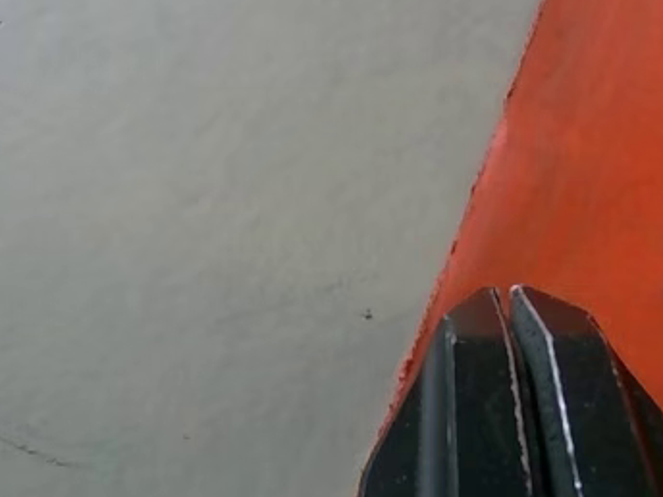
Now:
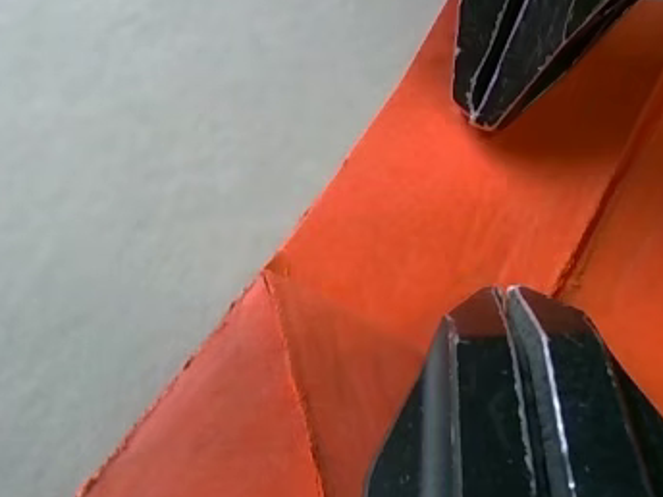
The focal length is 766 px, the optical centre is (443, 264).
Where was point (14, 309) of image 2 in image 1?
[228, 163]
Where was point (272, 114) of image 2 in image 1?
out of view
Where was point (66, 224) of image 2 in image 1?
[268, 93]
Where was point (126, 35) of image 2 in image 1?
out of view
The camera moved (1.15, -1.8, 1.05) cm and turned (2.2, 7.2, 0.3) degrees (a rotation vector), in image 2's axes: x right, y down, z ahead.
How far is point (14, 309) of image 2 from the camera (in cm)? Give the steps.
In image 1: (228, 163)
Lens distortion: small
Without the rotation = (228, 163) rotated by (-2.2, -7.2, -0.3) degrees = (121, 190)
Disparity in y = 190 - 309 = -119 px
Pixels from centre = 190 - 264 = -74 px
Depth = (focal length * move down - pixels from centre * move ahead) / disparity = (766 * (-1.8) - (-74) * 1.05) / (-119) = (-1378.8 - (-77.7)) / (-119) = -1301.1 / (-119) = 10.9 cm
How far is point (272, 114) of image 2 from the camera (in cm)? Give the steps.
In image 1: out of view, so can't triangulate
Depth ≈ 12.6 cm
